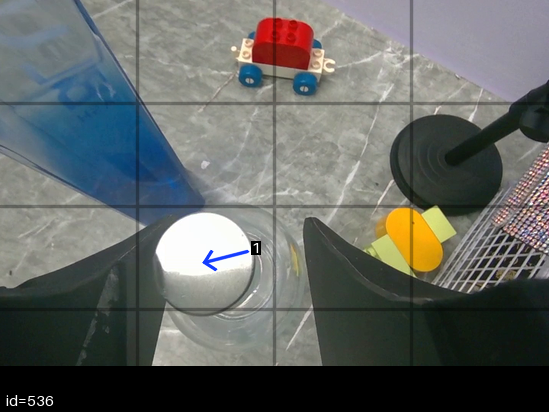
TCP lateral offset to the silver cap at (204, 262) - left by 0.9 centimetres
